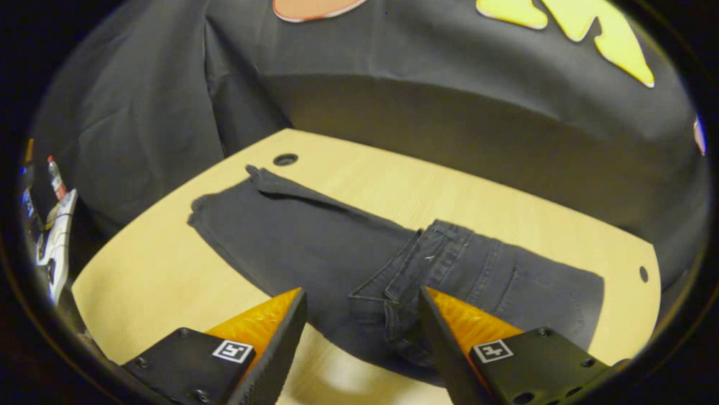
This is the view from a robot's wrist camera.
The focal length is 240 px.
Input: How far does the camera sit from the spot at <203, 183>?
1. 39.6 cm
2. 63.6 cm
Output: 1
Input: How far does the camera sit from the spot at <495, 276>?
1. 22.1 cm
2. 48.2 cm
Output: 1
Input: How far does the camera sit from the spot at <395, 35>?
1. 28.5 cm
2. 56.3 cm
3. 14.4 cm
Output: 1
